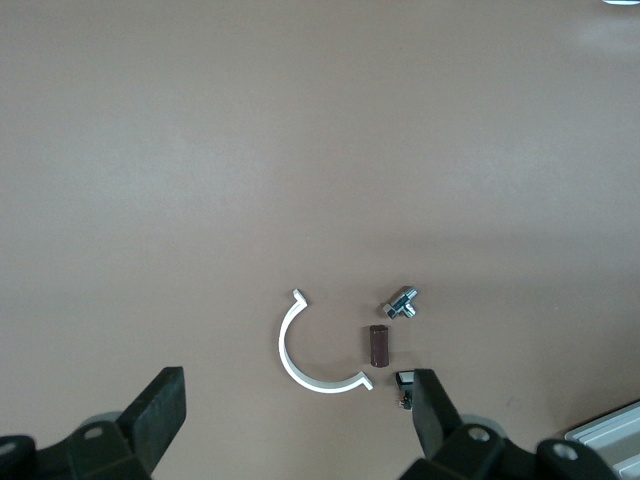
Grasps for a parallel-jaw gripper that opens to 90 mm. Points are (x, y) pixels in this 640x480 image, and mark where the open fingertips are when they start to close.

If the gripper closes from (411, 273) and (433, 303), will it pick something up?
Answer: No

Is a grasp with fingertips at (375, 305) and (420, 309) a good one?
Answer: Yes

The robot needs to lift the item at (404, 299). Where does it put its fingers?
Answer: [[392, 290], [412, 318]]

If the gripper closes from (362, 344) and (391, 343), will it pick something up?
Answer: Yes

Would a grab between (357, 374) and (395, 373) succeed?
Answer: No

